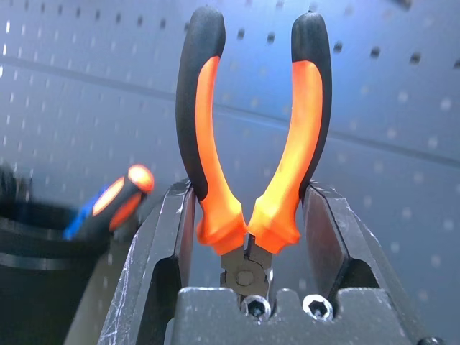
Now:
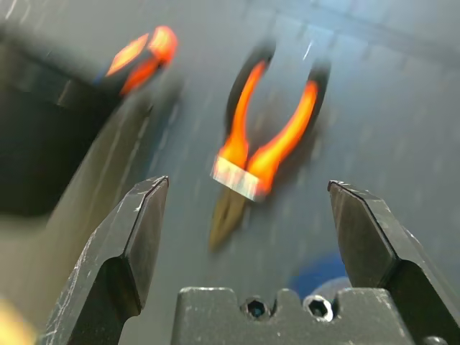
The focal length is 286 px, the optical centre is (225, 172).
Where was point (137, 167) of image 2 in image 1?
hidden
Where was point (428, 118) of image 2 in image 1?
[418, 207]
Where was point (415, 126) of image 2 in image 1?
[407, 216]
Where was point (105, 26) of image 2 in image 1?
[85, 136]
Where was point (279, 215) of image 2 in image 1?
hidden
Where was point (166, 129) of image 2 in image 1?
hidden
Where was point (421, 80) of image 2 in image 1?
[403, 170]
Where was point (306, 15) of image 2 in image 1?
[280, 113]
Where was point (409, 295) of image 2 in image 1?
on the gripper
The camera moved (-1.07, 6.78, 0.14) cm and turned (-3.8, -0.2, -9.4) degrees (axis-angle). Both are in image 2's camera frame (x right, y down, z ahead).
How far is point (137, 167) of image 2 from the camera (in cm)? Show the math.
Same point in image 1: hidden, so can't triangulate
Depth by eye ≈ 27.1 cm
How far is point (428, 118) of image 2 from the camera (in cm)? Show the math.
Same point in image 1: (418, 207)
Lens distortion: small
With the camera's turn undone = (418, 207) rotated by (3.8, 0.2, 9.4) degrees = (411, 219)
Shift in y = 219 − 118 = 101 px
Pixels from centre = 219 − 172 = 47 px
Depth = (focal length × move down − pixels from centre × move ahead) ÷ shift = (286 × 6.78 − 47 × 0.14) ÷ 101 = (1939.08 − 6.58) ÷ 101 = 1932.5 ÷ 101 = 19.1 cm
